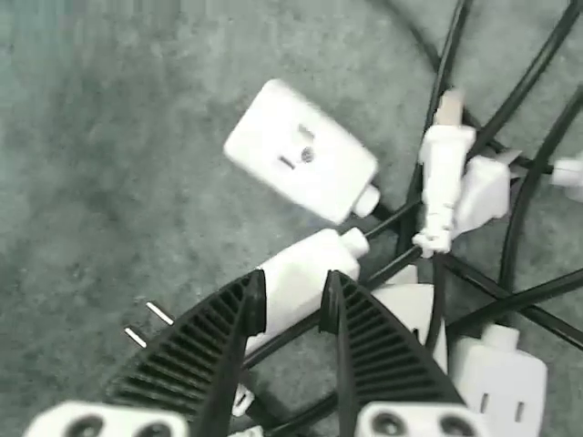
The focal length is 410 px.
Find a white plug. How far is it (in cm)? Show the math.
Location: (284, 140)
Opposite edges: (285, 195), (335, 123)
Size in pixels = sqrt((335 - 285)^2 + (195 - 123)^2) = 88 px
True size ≈ 3.1 cm
Depth = focal length * true size / size in pixels = 410 * 3.1 / 88 = 14.4 cm
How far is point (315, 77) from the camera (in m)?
0.169
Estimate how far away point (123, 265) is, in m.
0.171
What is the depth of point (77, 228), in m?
0.172
